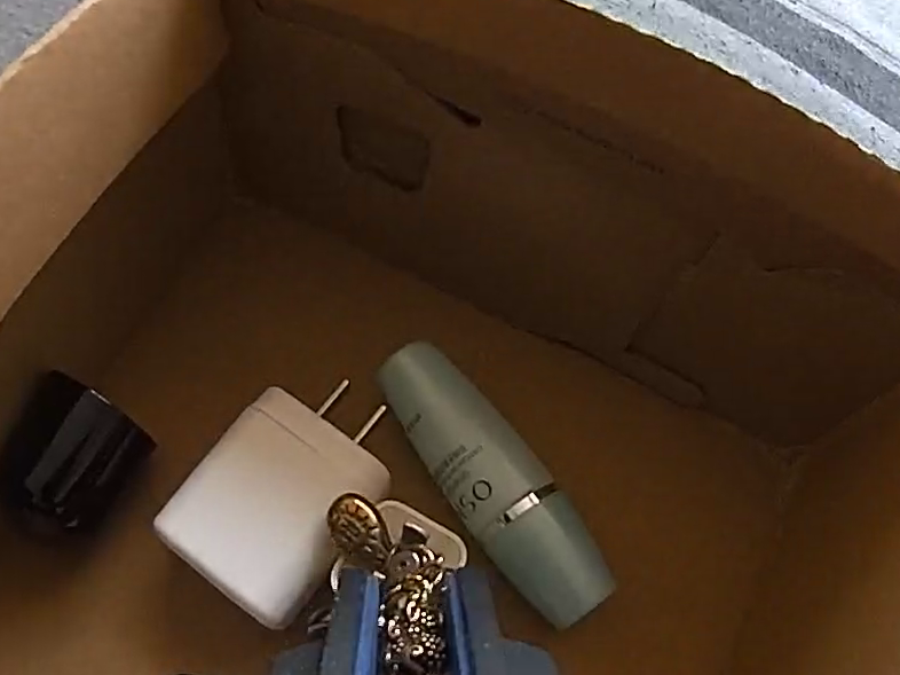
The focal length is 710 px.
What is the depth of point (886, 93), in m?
0.284
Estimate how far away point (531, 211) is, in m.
0.178
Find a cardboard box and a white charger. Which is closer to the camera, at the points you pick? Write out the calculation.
Cardboard box: at (286, 154), depth ≈ 20.4 cm
White charger: at (249, 516), depth ≈ 16.8 cm
Depths: 16.8 < 20.4
Closer: white charger
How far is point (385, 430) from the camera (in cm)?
20.5
